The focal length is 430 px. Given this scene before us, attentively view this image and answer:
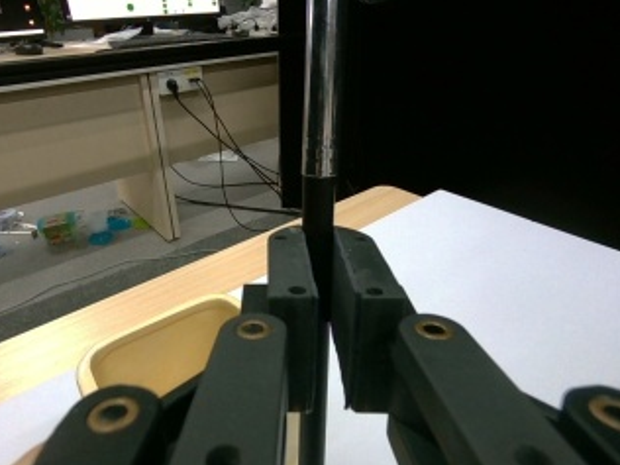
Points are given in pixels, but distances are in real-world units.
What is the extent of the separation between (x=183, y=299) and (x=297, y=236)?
0.349 metres

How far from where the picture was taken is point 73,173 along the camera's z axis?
138.6 centimetres

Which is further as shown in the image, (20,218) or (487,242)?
(20,218)

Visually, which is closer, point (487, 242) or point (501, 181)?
point (487, 242)

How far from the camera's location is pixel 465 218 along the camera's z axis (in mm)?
533

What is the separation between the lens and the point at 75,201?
198.1 cm

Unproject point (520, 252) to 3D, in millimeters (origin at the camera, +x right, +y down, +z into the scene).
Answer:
(224, 21, 468)

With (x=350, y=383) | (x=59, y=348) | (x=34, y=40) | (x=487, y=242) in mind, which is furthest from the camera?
(x=34, y=40)

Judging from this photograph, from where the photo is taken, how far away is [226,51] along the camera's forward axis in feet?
3.596

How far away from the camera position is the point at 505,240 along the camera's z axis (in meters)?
0.489

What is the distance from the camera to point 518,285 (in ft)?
1.374

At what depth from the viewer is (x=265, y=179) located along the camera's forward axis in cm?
182.3

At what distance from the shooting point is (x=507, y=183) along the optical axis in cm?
105.2

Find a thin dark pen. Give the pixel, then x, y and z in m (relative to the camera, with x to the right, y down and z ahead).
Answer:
(318, 146), at (0.002, -0.019, 0.096)

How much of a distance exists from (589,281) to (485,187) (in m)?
0.716

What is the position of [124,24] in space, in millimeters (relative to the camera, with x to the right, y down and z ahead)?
(-717, -805, 1598)

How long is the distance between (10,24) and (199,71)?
25.99 inches

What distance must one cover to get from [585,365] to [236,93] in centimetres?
153.0
